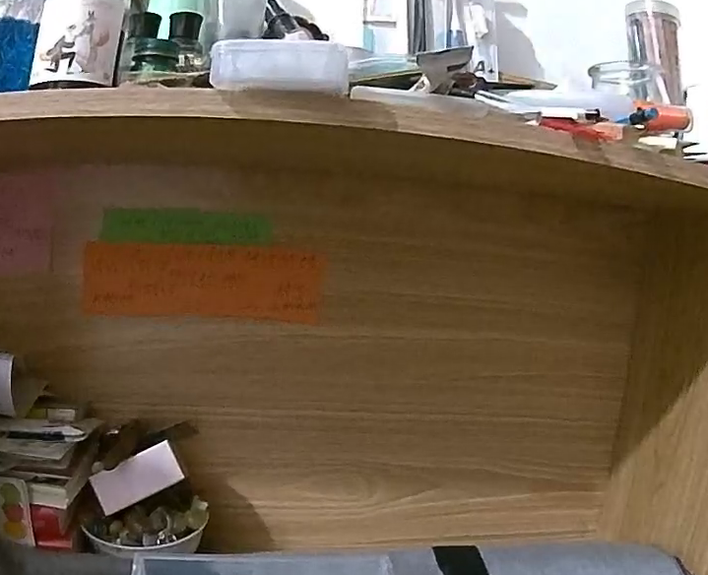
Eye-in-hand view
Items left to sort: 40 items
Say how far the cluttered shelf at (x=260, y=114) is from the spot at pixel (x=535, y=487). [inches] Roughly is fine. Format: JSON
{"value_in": 18}

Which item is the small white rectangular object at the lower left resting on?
The bowl of small stones

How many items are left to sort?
40 items

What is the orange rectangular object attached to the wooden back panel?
It is a piece of orange paper with handwriting on it.

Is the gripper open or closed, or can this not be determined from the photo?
It cannot be determined

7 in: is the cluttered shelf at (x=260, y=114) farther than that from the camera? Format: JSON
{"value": true}

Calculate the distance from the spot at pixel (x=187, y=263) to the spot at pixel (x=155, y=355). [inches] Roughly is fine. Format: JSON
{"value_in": 3}

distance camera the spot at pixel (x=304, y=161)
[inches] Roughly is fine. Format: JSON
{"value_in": 18}

